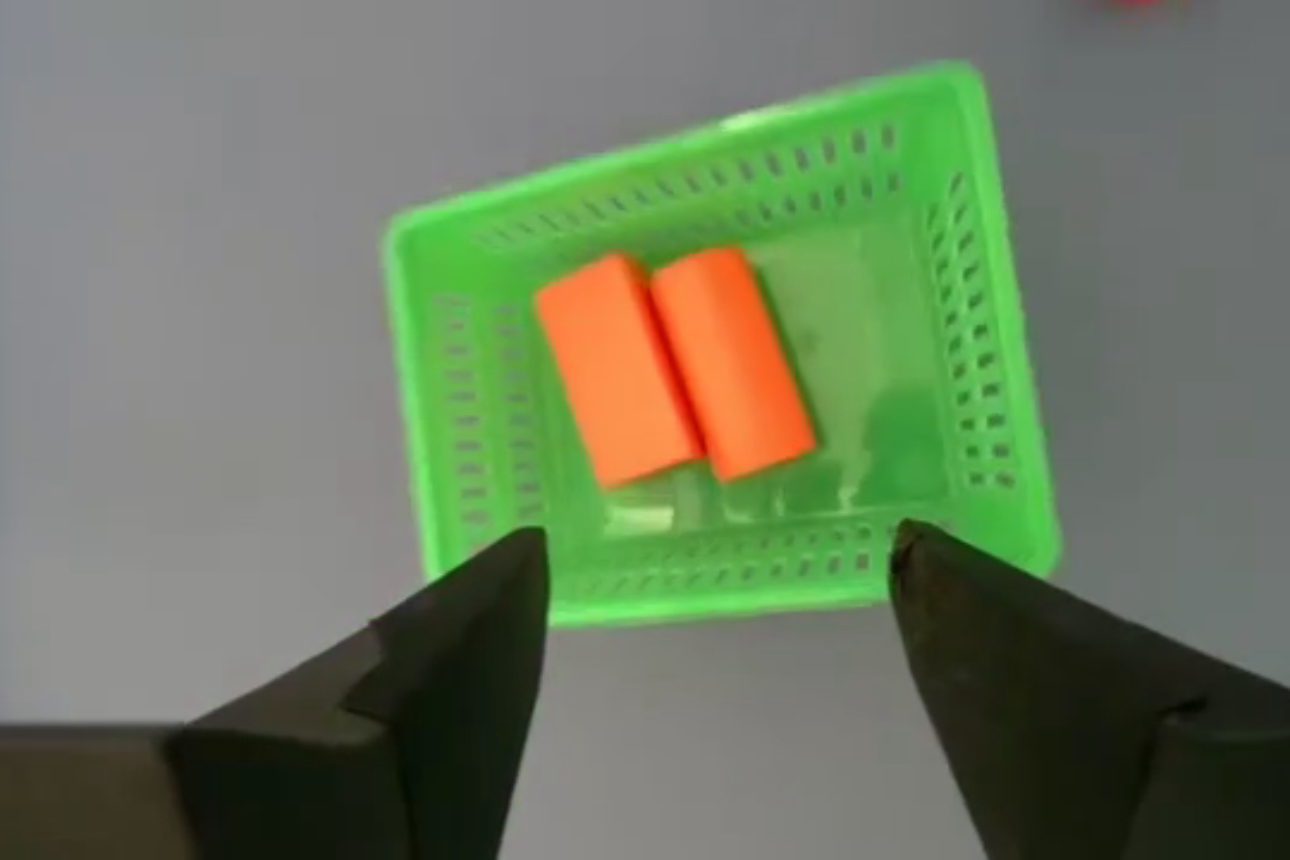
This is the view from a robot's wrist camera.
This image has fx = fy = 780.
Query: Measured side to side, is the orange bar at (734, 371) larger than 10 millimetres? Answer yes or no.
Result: Yes
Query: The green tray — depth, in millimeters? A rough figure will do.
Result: Approximately 198 millimetres.
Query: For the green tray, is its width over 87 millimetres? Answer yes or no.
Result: Yes
